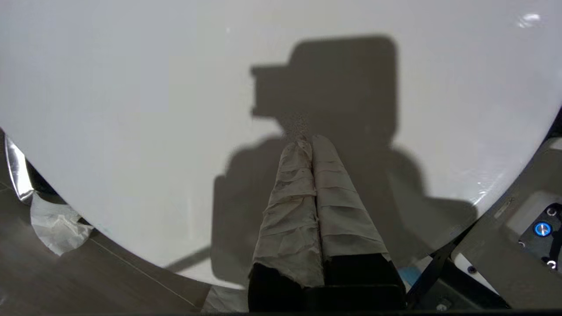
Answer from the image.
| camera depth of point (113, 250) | 0.627m |
